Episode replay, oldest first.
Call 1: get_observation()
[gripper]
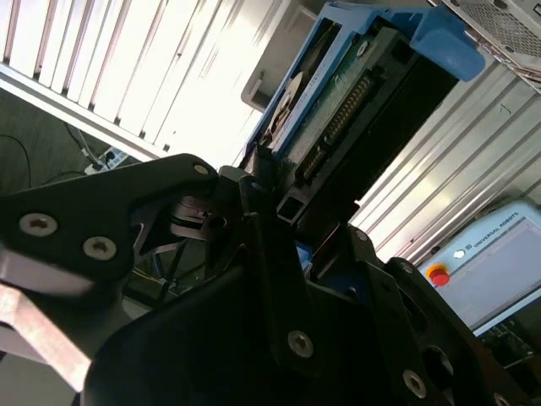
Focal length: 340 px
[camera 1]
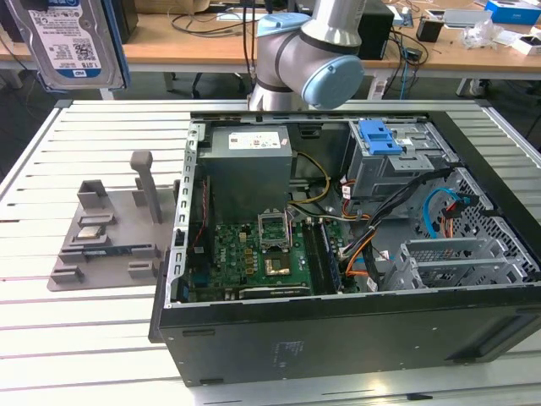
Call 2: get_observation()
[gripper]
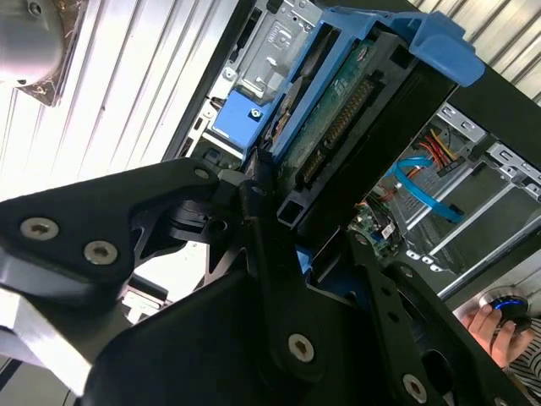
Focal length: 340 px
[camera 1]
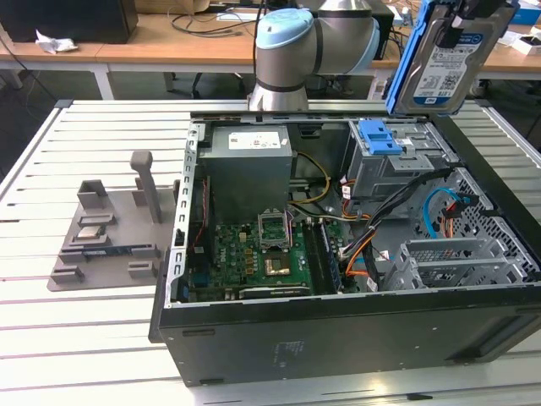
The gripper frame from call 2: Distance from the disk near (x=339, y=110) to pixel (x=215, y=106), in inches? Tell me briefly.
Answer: Roughly 8 in.
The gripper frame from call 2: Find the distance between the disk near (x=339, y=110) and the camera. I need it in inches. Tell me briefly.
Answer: Approximately 4 in.
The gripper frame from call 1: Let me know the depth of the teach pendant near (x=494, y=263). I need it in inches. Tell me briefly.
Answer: Looks like 22 in.
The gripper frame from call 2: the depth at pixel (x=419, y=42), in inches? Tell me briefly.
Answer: About 4 in.
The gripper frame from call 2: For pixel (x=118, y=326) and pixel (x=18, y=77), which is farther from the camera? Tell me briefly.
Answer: Pixel (x=18, y=77), by depth.
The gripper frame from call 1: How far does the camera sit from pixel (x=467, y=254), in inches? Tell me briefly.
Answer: Somewhere near 22 in.
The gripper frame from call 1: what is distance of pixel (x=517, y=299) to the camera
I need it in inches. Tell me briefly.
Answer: I'd estimate 24 in.
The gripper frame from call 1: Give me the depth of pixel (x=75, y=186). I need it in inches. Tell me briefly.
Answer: Pixel (x=75, y=186) sits about 3 in away.
